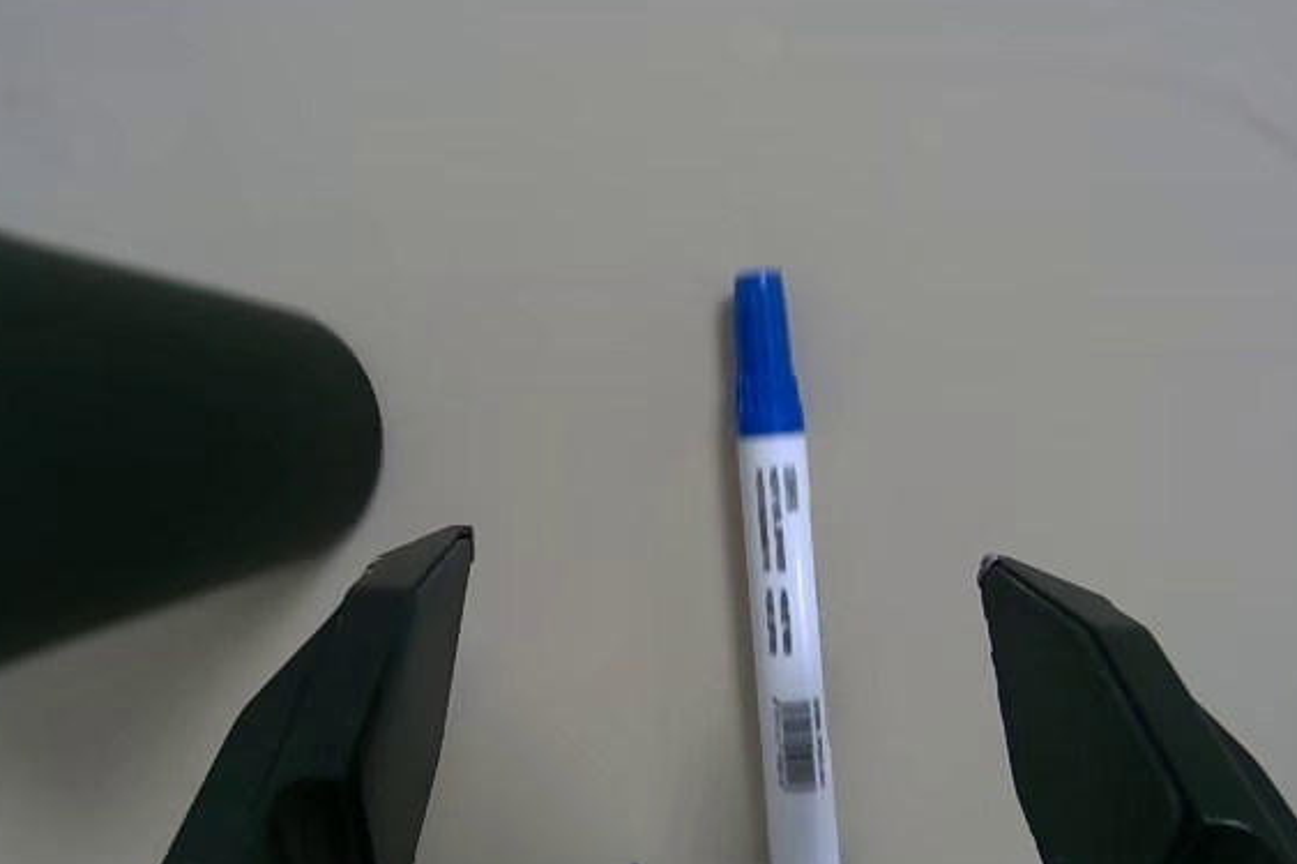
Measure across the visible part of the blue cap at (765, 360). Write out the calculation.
True size ≈ 3.3 cm
Edges: (758, 270), (772, 433)
Size in the image = √((772 - 758)² + (433 - 270)²) = 164 px
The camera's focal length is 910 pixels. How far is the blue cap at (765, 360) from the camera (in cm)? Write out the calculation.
Distance = focal length · true size / size in the image = 910 · 3.3 / 164 = 18.3 cm
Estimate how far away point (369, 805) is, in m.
0.081
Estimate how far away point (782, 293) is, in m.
0.185
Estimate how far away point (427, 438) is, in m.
0.217
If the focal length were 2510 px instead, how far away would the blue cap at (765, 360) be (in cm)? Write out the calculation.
Distance = focal length · true size / size in the image = 2510 · 3.3 / 164 = 50.5 cm
